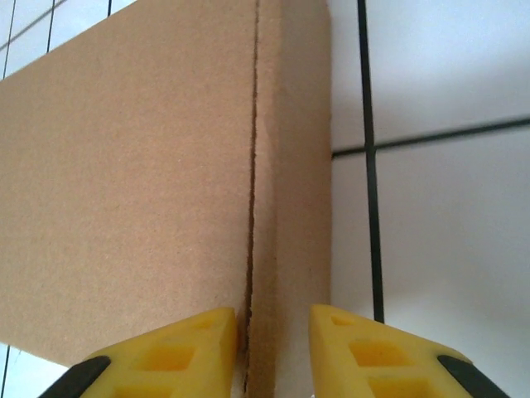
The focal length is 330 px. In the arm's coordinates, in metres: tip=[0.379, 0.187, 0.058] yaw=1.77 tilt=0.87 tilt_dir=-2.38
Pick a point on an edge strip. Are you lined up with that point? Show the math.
Edge strip: pixel (290, 166)
Spot straight below the gripper: (272, 323)
Offset right in the image ~ 0.005 m
Offset up in the image ~ 0.048 m
Image right, in the arm's axes = (cos(yaw), sin(yaw)) = (cos(1.77), sin(1.77)) = (-0.198, 0.980)
Image up, in the arm's axes = (-sin(yaw), cos(yaw)) = (-0.980, -0.198)
Move = offset right * image right + offset up * image up = 0.005 * (-0.198, 0.980) + 0.048 * (-0.980, -0.198) = (-0.048, -0.005) m
Target = tip + move = (0.379, 0.187) + (-0.048, -0.005) = (0.331, 0.182) m
Length of the move = sqrt((-0.048)**2 + (-0.005)**2) = 0.048 m
Lined up (within 0.02 m)? 0.048 >= 0.02, so no
